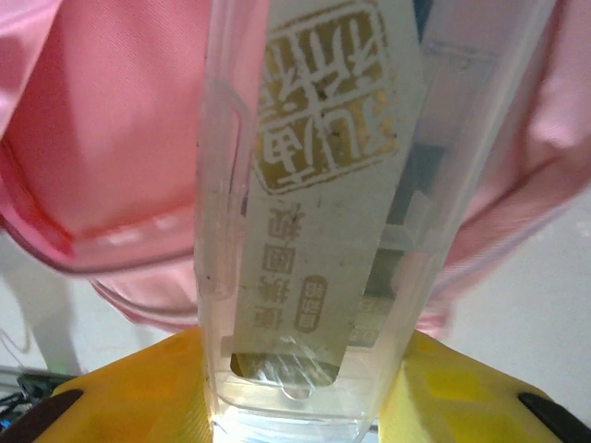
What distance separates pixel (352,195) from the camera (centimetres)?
6.9 centimeters

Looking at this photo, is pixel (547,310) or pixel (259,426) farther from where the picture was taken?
pixel (547,310)

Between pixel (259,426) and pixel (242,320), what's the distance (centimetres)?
3.0 centimeters

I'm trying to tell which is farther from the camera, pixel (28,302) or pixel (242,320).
pixel (28,302)

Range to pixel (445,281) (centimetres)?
22.6 centimeters

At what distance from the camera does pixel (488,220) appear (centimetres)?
20.1 centimeters

